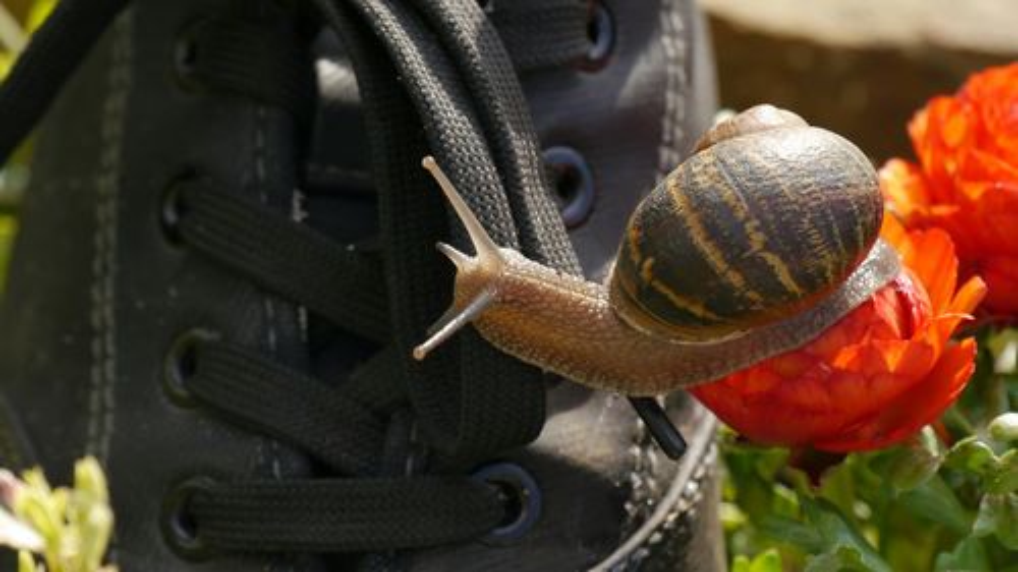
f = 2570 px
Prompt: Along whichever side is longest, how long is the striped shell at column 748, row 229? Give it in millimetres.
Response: Roughly 32 mm

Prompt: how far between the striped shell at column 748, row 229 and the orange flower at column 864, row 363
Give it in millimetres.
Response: Roughly 21 mm

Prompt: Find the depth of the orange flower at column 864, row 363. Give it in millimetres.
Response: Roughly 291 mm

